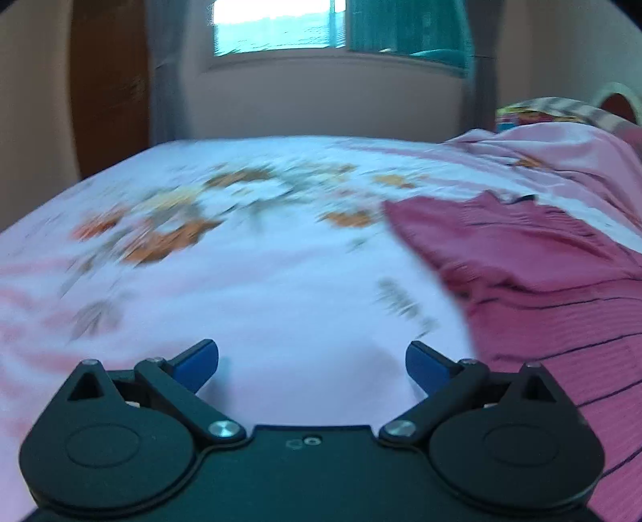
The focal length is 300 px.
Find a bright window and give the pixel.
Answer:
[277,24]

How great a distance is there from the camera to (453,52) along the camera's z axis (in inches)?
54.27

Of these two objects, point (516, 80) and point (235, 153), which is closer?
point (235, 153)

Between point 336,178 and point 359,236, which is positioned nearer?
point 359,236

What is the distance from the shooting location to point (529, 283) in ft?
0.675

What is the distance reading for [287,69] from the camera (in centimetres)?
142.2

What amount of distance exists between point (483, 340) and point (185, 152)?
88.1 centimetres

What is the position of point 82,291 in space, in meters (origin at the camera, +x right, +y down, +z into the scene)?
(-0.210, 0.018, 0.209)

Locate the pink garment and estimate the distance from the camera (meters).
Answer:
(533,273), 0.224 meters

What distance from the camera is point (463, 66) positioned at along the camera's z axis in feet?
4.394

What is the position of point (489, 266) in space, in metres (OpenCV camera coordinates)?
(0.147, -0.004, 0.218)

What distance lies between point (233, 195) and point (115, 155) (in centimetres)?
190.4

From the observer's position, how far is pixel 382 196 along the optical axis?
0.398m

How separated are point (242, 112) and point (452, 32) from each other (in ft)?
4.863

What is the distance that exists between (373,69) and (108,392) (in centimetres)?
183.2

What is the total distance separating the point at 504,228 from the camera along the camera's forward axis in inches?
11.85

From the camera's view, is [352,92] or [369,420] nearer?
[369,420]

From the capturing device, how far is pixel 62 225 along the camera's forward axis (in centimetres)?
34.5

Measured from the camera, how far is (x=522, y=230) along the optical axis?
0.291 meters

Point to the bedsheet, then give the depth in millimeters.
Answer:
(249, 289), 215 millimeters
